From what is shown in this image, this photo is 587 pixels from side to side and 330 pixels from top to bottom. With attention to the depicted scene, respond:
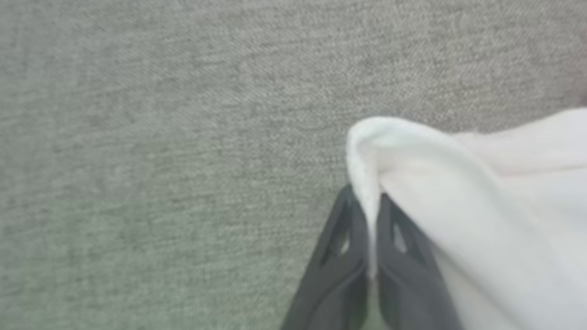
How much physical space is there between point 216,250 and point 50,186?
0.044 m

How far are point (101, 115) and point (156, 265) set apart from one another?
41 mm

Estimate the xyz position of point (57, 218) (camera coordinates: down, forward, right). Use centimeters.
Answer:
(1.2, 11.3, -5.2)

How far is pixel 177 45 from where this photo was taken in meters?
0.122

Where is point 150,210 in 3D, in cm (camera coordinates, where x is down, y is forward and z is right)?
(1.0, 10.8, -3.1)

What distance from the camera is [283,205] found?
100 millimetres

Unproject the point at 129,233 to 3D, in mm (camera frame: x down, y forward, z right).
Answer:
(15, 107, -35)

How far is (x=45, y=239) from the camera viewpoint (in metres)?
0.113

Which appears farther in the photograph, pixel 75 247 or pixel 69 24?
pixel 69 24

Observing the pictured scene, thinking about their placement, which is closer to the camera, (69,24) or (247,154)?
(247,154)

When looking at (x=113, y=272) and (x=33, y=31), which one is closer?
(x=113, y=272)

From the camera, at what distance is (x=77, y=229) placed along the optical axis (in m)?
0.111

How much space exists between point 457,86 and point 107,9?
0.314ft

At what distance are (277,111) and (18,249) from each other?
2.57 inches

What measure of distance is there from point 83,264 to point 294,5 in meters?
0.078

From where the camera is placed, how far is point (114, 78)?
4.84 inches

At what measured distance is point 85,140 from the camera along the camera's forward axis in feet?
0.389

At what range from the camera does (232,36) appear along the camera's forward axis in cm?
11.8

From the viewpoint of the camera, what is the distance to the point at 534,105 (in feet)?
0.300

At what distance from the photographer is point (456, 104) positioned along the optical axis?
96 millimetres

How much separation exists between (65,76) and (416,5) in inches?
3.58
